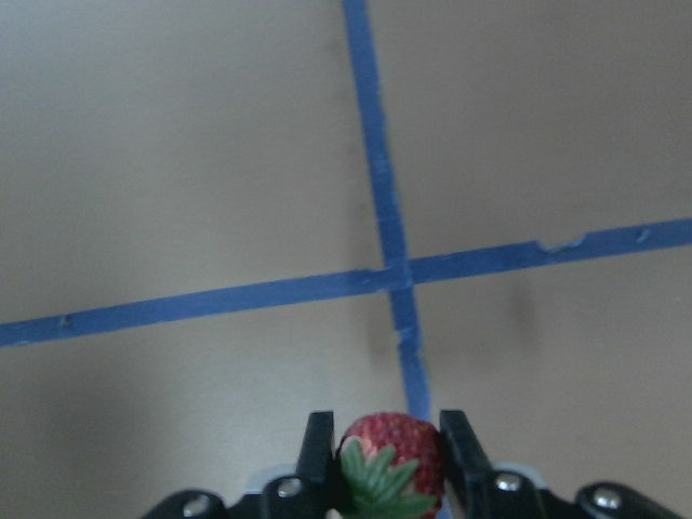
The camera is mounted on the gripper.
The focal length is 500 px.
[INFO] measured depth of point (478, 193): 0.191 meters.
[INFO] lens-to-point (554, 421) distance: 0.190 meters.
[INFO] 3D distance between point (554, 421) and point (570, 158): 0.099 meters.
